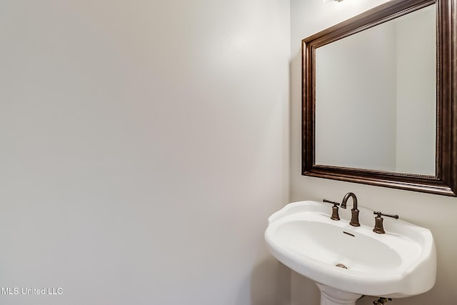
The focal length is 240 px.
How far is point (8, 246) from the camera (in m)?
0.725
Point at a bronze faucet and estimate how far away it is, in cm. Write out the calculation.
Location: (353, 210)
Opposite edges: (348, 193), (356, 226)
Span in pixels = sqrt((356 - 348)^2 + (226 - 193)^2) = 34 px
Physical span ≈ 13.4 cm
Depth = focal length * physical span / span in pixels = 240 * 13.4 / 34 = 94.6 cm
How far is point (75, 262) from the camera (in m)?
0.796
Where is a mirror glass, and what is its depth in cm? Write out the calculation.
Location: (379, 97)
Opposite edges: (360, 167), (402, 16)
Span in pixels = sqrt((402 - 360)^2 + (167 - 16)^2) = 157 px
Physical span ≈ 61.6 cm
Depth = focal length * physical span / span in pixels = 240 * 61.6 / 157 = 94.2 cm
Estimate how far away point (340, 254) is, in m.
0.964
